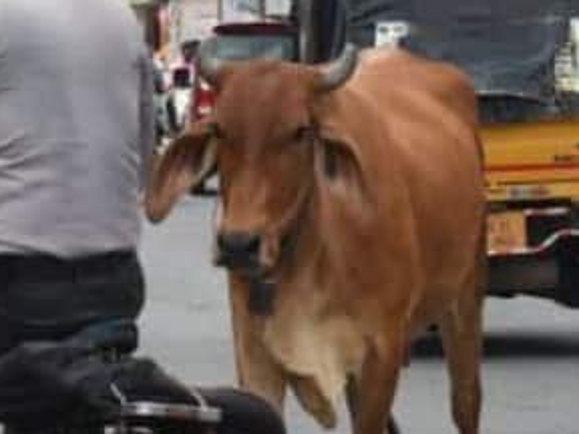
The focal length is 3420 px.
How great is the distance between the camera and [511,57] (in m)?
20.2

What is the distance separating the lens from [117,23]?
22.2 ft

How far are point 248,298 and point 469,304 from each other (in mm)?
1557

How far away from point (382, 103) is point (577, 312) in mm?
12901

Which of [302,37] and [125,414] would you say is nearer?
[125,414]

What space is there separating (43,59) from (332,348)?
3305mm

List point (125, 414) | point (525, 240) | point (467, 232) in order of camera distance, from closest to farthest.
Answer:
point (125, 414)
point (467, 232)
point (525, 240)

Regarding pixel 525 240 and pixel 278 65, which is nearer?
pixel 278 65

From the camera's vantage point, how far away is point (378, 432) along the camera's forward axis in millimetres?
9891

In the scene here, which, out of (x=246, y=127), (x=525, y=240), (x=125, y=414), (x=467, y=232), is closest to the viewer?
(x=125, y=414)

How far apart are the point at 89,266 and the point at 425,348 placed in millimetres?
13824

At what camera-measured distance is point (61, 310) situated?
21.8 feet

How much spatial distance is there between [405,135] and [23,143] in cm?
411

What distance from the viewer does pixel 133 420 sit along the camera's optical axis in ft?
20.8

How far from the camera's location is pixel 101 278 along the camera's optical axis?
21.9ft

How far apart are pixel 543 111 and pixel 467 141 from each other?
866 cm

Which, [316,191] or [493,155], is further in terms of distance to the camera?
[493,155]

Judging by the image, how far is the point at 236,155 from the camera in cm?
925

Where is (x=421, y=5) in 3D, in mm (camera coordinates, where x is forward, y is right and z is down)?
(20363, 783, -1262)

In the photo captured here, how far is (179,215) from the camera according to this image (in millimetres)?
41560

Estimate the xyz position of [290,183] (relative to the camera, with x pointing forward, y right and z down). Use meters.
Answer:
(9.33, 0.00, -0.09)

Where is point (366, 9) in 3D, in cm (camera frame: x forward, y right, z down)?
(2036, 46, -124)

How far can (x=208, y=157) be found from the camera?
9.17 metres
